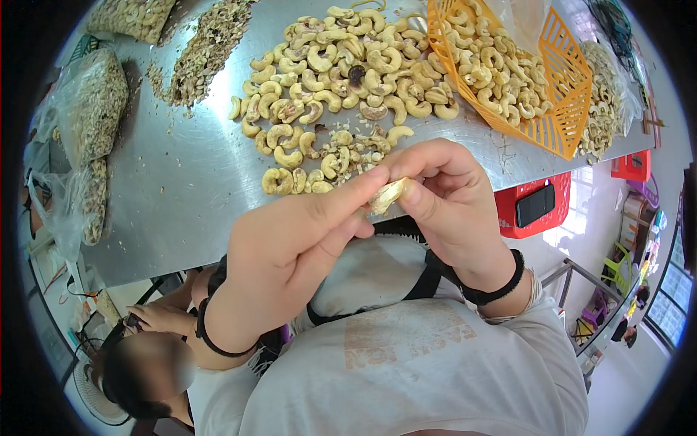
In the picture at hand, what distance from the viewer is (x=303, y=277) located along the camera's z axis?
0.371 ft

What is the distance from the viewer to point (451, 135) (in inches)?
7.96

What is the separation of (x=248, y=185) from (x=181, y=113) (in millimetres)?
130

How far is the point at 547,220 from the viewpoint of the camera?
1.624ft

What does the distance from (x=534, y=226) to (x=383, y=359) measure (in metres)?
0.59

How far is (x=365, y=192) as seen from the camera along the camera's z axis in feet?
0.35

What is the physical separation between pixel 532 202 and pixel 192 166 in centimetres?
68.0

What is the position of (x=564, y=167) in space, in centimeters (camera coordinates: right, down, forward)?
(30.4, -7.7, 21.9)

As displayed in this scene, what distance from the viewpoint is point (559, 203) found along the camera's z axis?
0.48 m

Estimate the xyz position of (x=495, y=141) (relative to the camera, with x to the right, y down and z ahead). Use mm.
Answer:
(154, -88, 207)

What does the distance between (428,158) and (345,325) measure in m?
0.18

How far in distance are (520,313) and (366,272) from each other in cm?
20.8

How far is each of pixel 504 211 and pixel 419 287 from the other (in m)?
0.41

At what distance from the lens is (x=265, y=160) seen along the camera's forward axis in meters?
0.20

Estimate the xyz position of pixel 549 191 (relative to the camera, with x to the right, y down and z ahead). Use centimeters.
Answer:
(52.9, -7.6, 45.1)

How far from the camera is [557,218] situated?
503mm

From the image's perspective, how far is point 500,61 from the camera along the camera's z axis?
0.16 meters

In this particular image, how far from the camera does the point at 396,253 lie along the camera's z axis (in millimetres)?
310
